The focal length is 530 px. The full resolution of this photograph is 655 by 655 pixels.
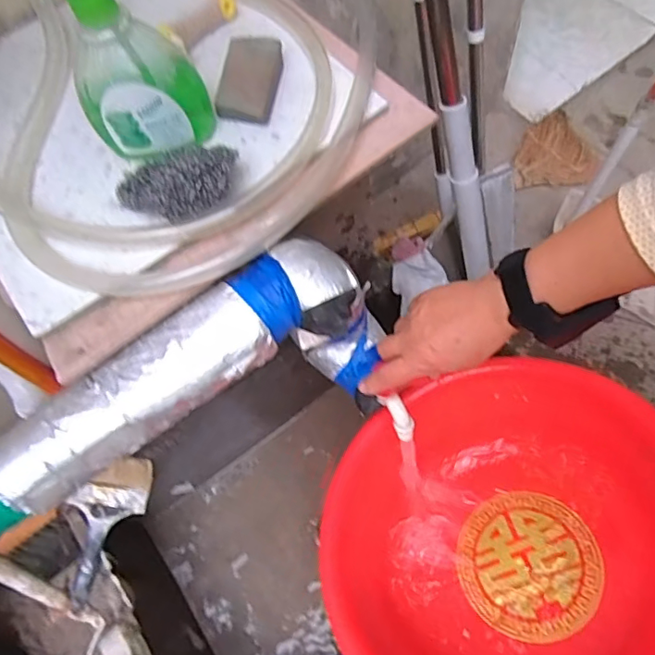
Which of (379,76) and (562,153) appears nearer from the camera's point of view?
(379,76)

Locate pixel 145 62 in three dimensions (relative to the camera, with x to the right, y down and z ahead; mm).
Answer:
(-138, -202, 408)

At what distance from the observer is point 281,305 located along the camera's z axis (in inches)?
16.95

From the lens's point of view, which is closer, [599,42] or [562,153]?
[562,153]

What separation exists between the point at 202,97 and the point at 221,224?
0.120 m

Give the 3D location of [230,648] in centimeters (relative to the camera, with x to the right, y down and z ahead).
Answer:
(-13.4, 45.0, 75.2)

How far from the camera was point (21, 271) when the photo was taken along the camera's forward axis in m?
0.446

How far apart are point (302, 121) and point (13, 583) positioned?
2.298 ft

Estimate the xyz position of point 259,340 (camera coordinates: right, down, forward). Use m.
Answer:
(-0.054, 0.011, 0.430)

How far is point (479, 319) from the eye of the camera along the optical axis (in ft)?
1.364

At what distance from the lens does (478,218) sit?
0.714 m

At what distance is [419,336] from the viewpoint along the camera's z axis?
1.457 feet

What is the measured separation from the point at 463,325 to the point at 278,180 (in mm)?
195

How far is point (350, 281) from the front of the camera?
1.451 ft

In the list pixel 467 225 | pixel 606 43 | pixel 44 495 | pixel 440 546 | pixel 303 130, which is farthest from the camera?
pixel 606 43

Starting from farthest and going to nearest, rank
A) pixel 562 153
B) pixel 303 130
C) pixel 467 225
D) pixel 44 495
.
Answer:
pixel 562 153
pixel 467 225
pixel 303 130
pixel 44 495

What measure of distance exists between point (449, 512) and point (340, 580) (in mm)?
158

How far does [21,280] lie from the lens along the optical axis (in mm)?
443

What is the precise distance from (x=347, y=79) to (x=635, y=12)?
137.9 cm

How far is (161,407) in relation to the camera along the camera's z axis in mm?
422

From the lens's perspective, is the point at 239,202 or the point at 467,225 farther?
the point at 467,225

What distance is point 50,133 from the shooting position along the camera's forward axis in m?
0.510

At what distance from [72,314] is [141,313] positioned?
51 millimetres
